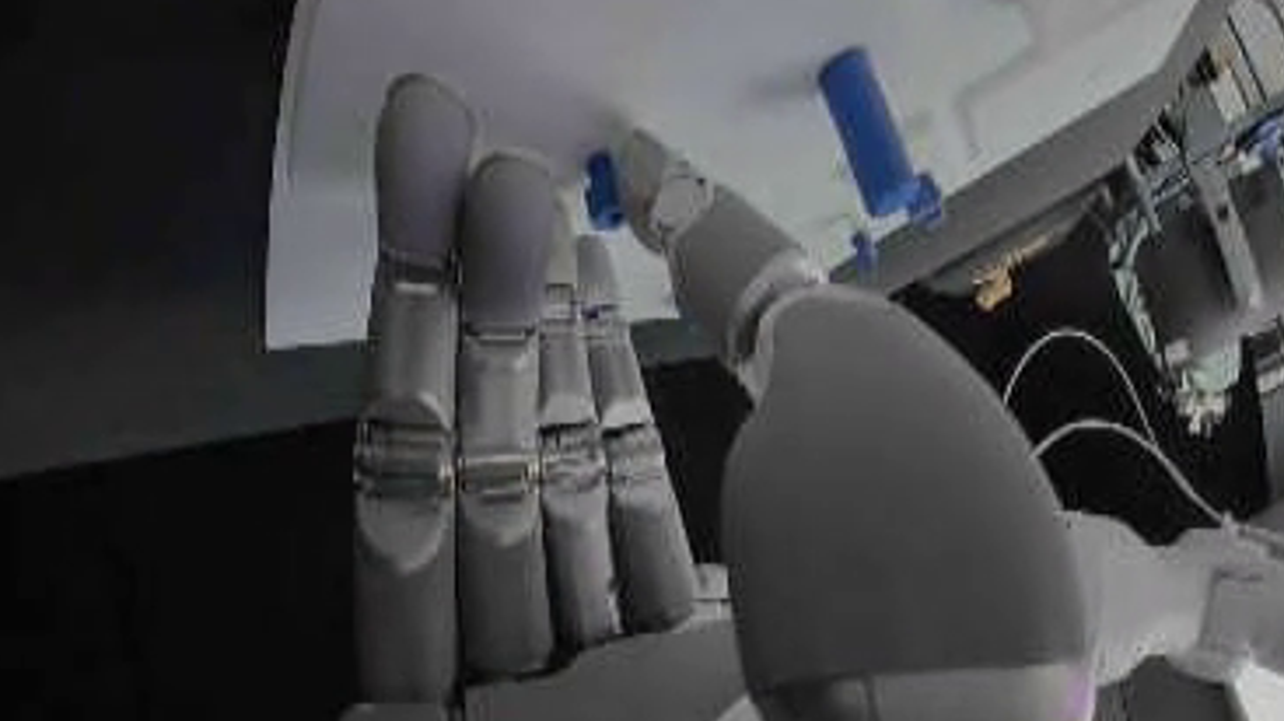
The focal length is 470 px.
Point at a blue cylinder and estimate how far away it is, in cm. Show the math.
Pixel: (858, 110)
Opposite edges: (839, 53), (897, 211)
Apparent size = √((897 − 839)² + (211 − 53)²) = 168 px
Actual size ≈ 3.7 cm
Depth = focal length × actual size / apparent size = 470 × 3.7 / 168 = 10.4 cm
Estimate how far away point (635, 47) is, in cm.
10.8
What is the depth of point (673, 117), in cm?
13.9
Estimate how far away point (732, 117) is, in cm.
15.0
